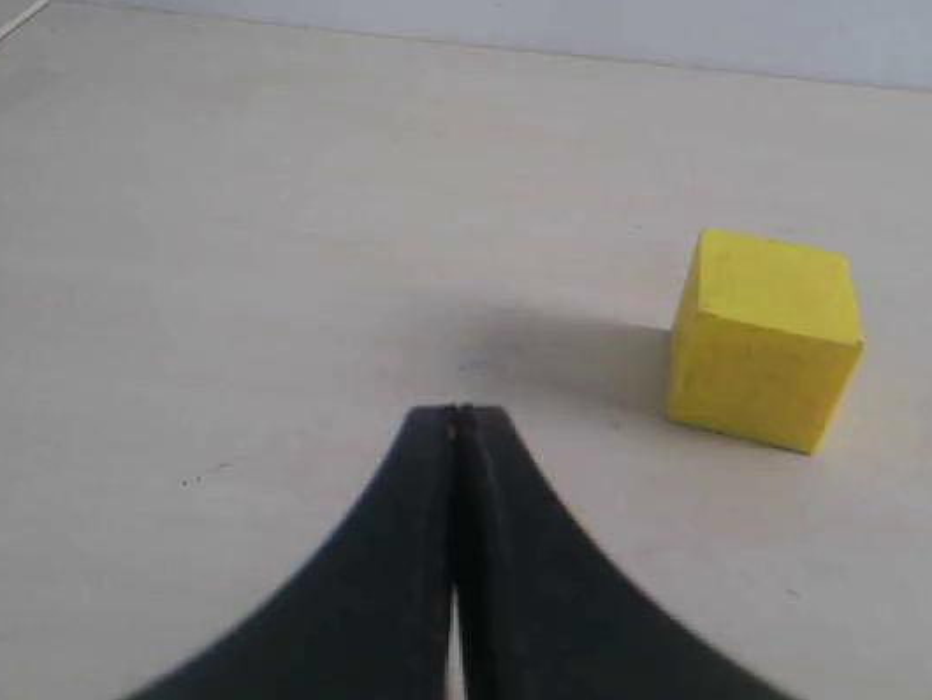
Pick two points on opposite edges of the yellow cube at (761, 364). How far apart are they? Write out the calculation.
Real size ~ 8.2 cm
Opposite edges: (744, 437), (791, 244)
Size in pixels = sqrt((791 - 744)**2 + (437 - 244)**2) = 199 px
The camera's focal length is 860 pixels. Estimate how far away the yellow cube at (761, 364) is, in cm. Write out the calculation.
Distance = focal length * real size / size in pixels = 860 * 8.2 / 199 = 35.4 cm
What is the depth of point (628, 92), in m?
0.623
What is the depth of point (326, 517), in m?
0.314
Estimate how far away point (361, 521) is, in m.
0.085
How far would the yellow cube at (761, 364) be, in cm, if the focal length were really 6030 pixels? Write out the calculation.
Distance = focal length * real size / size in pixels = 6030 * 8.2 / 199 = 248.5 cm
